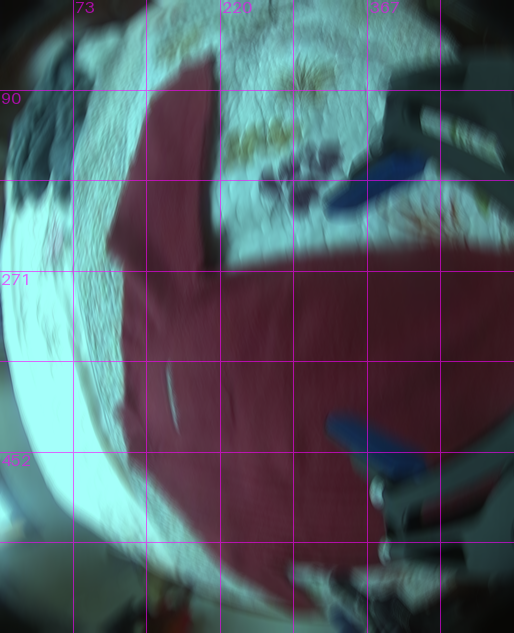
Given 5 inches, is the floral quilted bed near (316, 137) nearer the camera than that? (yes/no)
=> No
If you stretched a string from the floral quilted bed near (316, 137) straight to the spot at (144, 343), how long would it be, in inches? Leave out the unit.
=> 13.2
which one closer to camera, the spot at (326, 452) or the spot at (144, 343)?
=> spot at (326, 452)
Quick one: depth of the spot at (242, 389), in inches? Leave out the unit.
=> 10.0
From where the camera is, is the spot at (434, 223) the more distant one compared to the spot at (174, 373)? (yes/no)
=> No
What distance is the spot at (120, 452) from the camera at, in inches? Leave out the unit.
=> 15.3
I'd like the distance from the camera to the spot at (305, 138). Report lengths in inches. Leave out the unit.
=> 7.9
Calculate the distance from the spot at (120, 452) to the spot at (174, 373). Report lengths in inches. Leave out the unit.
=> 11.5
